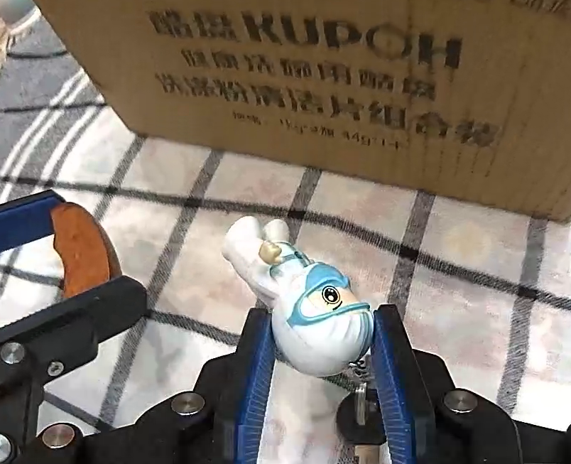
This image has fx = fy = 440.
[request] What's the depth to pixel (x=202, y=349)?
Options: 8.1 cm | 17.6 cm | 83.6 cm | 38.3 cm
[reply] 17.6 cm
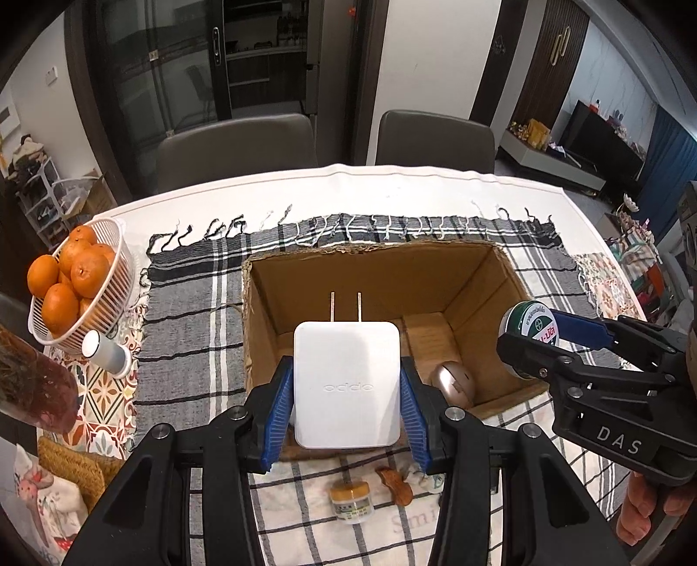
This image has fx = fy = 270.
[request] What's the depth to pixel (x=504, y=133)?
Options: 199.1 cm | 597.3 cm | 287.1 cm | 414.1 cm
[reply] 199.1 cm
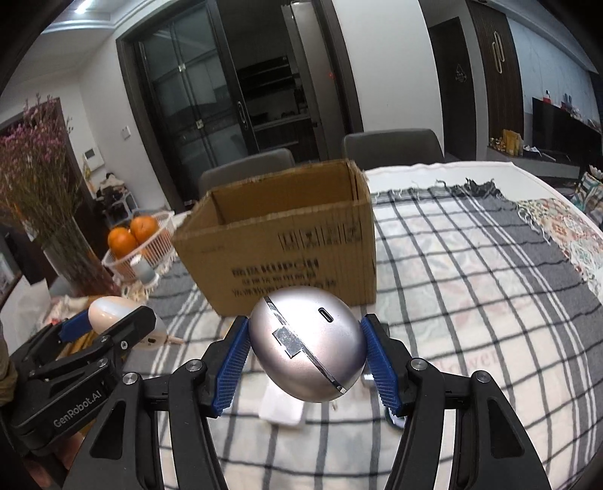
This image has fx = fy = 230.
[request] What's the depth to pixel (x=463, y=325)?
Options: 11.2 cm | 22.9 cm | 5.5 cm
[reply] 22.9 cm
